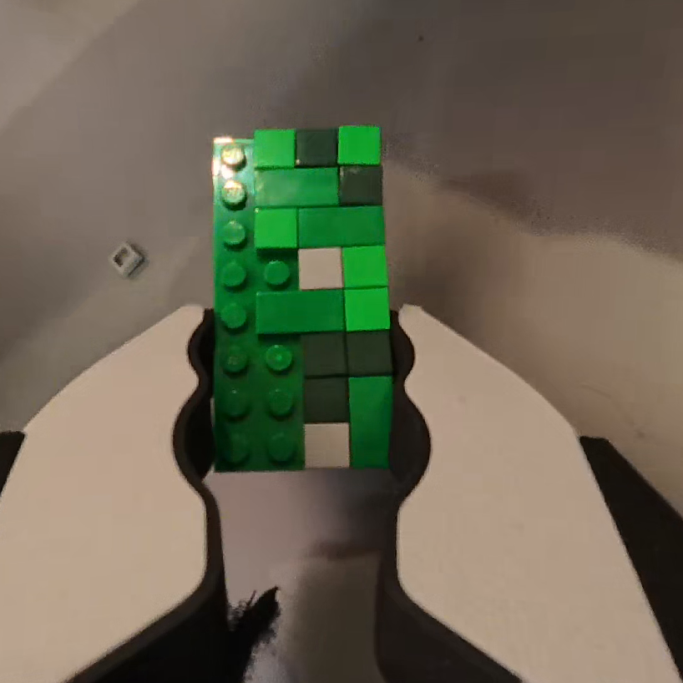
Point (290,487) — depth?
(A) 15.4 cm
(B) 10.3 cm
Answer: (A) 15.4 cm
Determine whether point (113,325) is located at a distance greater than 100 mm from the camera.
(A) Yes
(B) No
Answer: (A) Yes
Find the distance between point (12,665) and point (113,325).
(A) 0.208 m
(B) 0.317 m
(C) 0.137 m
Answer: (C) 0.137 m
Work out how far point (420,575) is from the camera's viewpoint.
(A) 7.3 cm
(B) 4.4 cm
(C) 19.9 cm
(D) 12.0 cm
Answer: (A) 7.3 cm
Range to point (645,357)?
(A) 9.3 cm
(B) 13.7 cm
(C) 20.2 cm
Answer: (B) 13.7 cm
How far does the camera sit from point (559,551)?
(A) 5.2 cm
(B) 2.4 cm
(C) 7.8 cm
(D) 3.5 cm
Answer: (C) 7.8 cm
